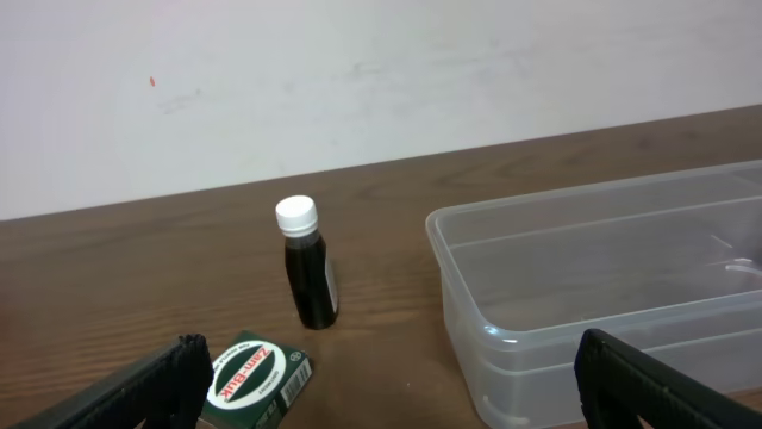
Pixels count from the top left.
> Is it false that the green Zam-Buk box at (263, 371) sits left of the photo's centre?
no
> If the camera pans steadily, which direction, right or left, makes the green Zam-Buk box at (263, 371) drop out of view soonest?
right
